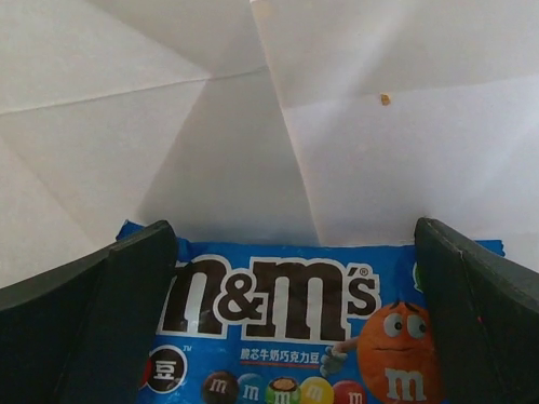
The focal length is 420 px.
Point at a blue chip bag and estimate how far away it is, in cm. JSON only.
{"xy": [285, 335], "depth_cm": 13.0}
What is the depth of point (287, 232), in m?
0.159
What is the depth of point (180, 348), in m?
0.126
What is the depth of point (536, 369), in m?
0.070
